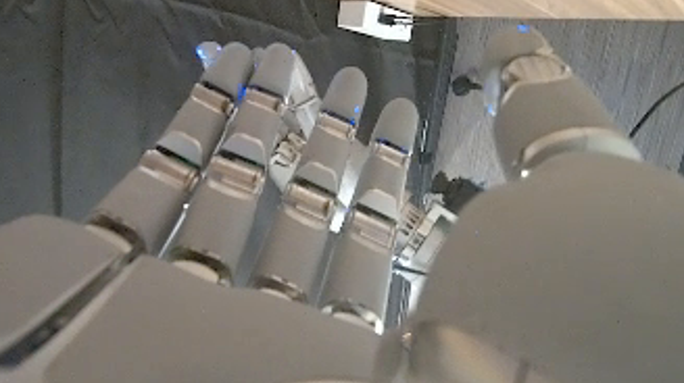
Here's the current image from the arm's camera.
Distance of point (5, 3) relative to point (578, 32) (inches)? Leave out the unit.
74.2

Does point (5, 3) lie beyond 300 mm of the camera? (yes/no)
Yes.

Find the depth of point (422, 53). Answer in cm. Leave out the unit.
106.2

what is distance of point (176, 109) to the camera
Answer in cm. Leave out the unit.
68.7

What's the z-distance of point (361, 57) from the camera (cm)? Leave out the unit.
93.8

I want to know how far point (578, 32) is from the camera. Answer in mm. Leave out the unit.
1838

